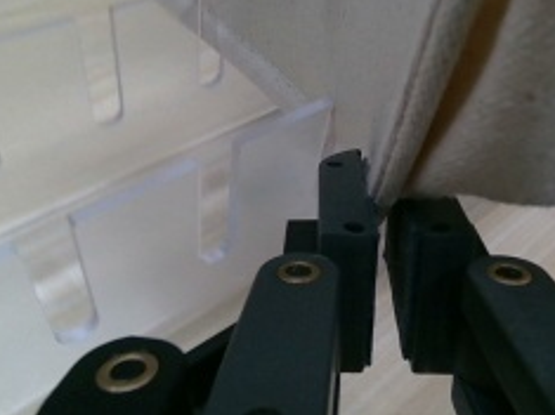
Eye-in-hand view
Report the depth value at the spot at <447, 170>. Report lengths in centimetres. 9.0
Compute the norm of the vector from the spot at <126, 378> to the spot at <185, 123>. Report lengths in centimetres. 14.6
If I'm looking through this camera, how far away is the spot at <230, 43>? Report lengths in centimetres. 16.8
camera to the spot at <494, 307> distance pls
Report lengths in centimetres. 6.6
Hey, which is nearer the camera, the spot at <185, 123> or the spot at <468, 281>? spot at <468, 281>
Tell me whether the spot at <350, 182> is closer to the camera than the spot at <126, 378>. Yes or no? no
